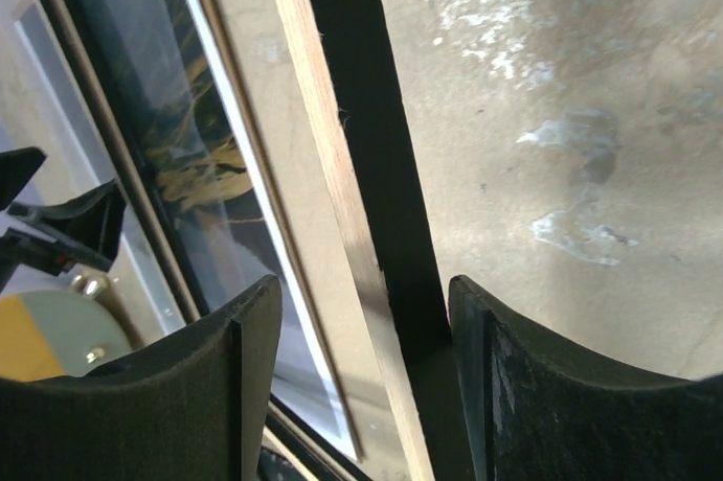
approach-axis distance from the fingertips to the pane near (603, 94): 0.044 metres
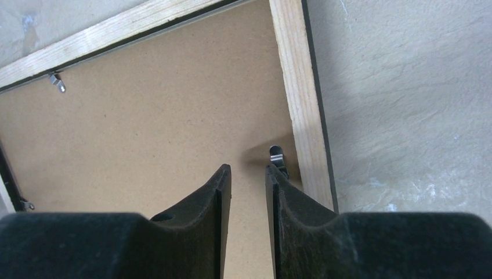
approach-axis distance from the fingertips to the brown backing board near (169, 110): 0.044 metres
